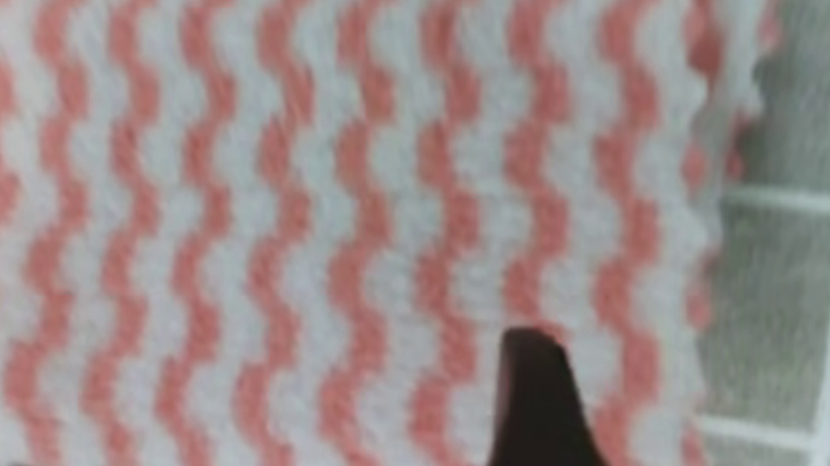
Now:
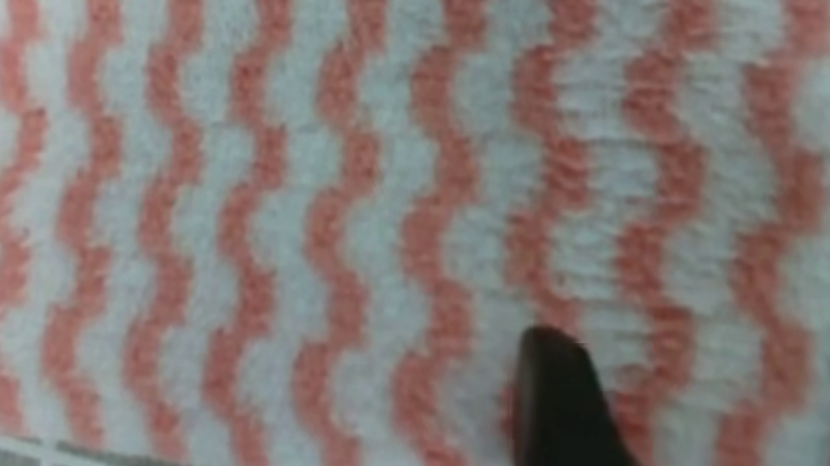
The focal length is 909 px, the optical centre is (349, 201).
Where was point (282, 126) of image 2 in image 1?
[227, 186]
